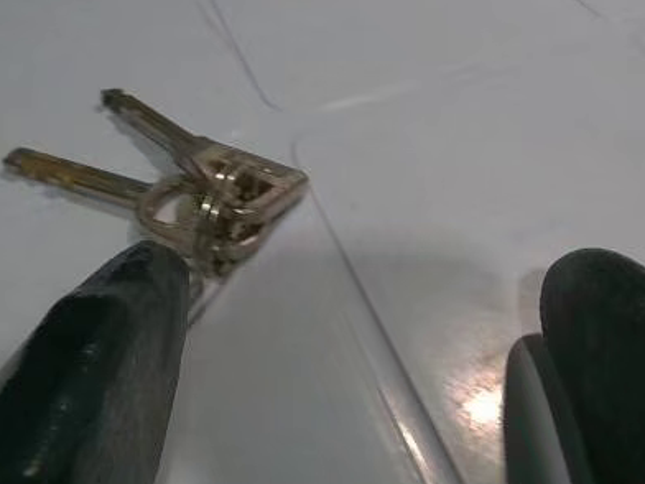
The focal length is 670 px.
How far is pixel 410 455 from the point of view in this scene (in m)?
0.09

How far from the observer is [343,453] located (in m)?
0.09

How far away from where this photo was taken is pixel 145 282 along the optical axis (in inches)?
3.43

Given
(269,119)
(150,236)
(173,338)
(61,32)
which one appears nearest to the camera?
(173,338)

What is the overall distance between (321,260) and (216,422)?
0.04 m

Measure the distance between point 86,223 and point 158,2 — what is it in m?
0.10

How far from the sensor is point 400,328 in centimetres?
11.0

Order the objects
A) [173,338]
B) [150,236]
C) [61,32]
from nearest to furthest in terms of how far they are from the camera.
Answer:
[173,338] < [150,236] < [61,32]

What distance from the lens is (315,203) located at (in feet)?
0.43

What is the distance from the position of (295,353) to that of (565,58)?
0.12 m

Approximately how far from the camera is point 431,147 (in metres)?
0.15

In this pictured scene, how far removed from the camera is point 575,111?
0.16 m

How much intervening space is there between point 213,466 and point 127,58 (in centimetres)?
11.6

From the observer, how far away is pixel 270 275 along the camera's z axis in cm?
11.8

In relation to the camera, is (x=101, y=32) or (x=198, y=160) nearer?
(x=198, y=160)

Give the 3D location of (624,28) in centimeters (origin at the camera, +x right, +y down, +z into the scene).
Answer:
(8.7, -6.2, 19.3)

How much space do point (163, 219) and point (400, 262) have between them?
0.05 meters

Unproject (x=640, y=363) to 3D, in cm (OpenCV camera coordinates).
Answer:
(3.7, 1.4, 7.7)

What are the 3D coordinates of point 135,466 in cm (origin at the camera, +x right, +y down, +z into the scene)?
(-2.2, 2.7, 7.9)

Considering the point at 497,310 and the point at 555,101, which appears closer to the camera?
the point at 497,310

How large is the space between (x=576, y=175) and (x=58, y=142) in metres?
0.11

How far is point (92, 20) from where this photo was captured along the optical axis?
0.18 meters

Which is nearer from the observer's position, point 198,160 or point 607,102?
point 198,160
